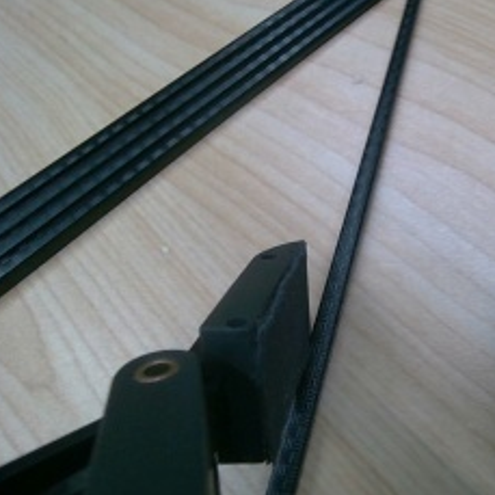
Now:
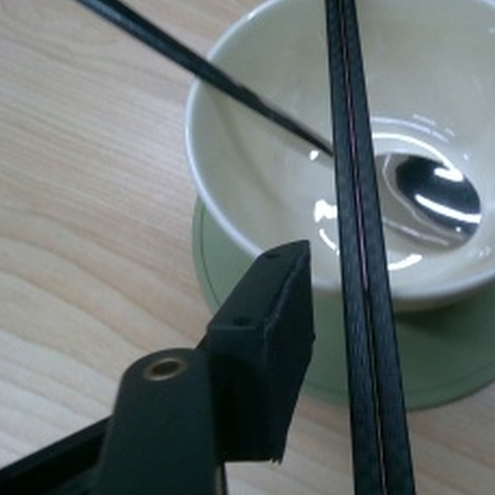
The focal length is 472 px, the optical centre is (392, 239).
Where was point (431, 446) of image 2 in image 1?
out of view
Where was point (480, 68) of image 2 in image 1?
out of view
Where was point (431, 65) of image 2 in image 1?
out of view
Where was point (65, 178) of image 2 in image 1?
out of view
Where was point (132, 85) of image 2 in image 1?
out of view
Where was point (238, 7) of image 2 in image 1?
out of view
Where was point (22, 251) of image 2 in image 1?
out of view
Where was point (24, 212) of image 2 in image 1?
out of view
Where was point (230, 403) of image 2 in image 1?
on the gripper
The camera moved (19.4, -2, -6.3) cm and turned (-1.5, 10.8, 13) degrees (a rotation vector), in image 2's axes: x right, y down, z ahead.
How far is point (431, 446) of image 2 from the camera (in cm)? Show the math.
In image 1: out of view, so can't triangulate
Depth ≈ 16.7 cm
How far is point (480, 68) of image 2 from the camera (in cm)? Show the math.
In image 1: out of view, so can't triangulate
Depth ≈ 17.6 cm
